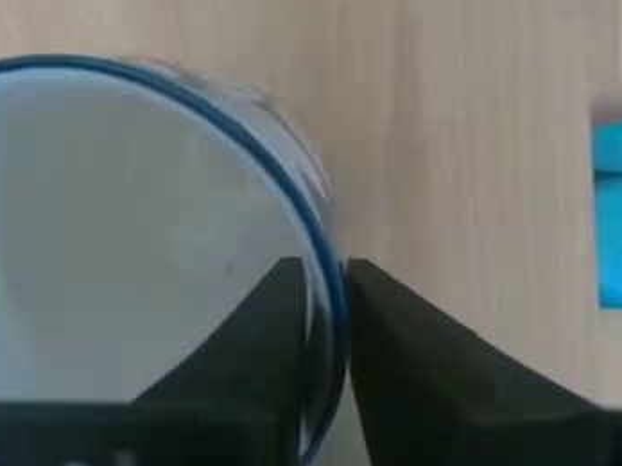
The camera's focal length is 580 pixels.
Checking: how far is point (379,398) from my camera right now in metres? Answer in a sentence.
The camera is separated from point (379,398) by 0.085 m.
Depth of point (576,235) from the viewer in metres? Answer in a sentence.
The z-distance from the camera to point (576,235) is 0.195 m.
How far from the camera would you say point (215,248) is in metres? Answer in a sentence.
The depth of point (215,248) is 0.136 m.
I'd like to know the distance between point (52,144) and point (576,235). (in metres) Answer in a sentence.
A straight line from point (52,144) to point (576,235) would be 0.159 m long.
If you stretched a string from point (515,348) straight to point (538,255), how long would it be in metres? Answer in a sentence.
In the real scene, point (515,348) and point (538,255) are separated by 0.034 m, point to point.
distance point (215,248) and point (90,108)
(in metres) Answer in a sentence.
The distance of point (215,248) from point (90,108) is about 0.042 m.
Range to point (515,348) in metres? Answer in a sentence.
The depth at point (515,348) is 0.206 m.
Is the gap between the camera and point (52,144) smaller than 0.19 m?
Yep
